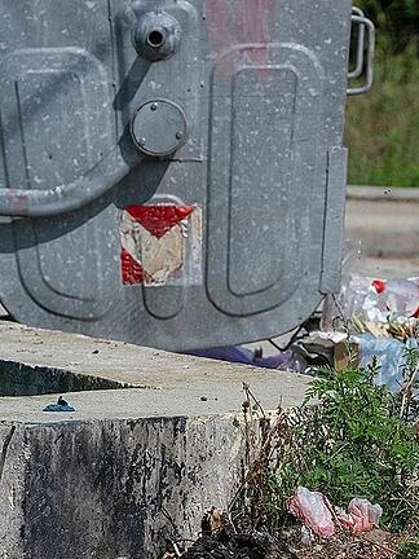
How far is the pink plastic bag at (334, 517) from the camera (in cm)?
843.4
